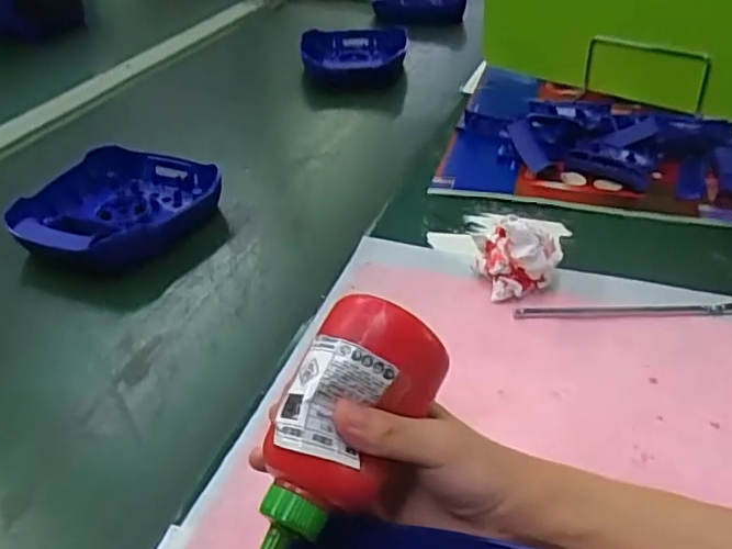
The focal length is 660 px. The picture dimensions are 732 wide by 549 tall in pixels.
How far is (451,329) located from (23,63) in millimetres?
1231

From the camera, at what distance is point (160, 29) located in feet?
6.259

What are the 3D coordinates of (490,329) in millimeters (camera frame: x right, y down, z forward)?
(96, 43, 513)

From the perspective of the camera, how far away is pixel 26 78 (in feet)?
4.557

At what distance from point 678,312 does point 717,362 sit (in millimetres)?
53

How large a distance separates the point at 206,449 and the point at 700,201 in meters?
0.527

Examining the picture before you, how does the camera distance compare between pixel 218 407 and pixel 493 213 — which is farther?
pixel 493 213

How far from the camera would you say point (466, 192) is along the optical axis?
68.5cm

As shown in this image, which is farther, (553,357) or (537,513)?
(553,357)

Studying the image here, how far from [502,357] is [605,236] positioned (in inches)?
8.15

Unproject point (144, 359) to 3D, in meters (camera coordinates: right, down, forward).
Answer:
(-0.174, 0.067, 0.518)

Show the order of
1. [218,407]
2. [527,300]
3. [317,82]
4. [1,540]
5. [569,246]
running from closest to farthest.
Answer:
[1,540] < [218,407] < [527,300] < [569,246] < [317,82]

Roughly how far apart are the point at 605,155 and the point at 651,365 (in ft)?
1.046

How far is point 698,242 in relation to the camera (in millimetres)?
612

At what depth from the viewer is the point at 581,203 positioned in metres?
0.666

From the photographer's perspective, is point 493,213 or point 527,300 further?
point 493,213

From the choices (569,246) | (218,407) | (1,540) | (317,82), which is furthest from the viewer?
(317,82)

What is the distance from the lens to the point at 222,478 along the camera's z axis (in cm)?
40.4

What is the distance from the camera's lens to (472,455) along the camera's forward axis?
32.1 centimetres

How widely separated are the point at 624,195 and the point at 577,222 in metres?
0.073

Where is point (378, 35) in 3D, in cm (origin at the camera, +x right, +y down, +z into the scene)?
(2.0, -38.7, 107.3)

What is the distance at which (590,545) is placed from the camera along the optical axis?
1.056 ft

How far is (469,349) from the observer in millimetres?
490
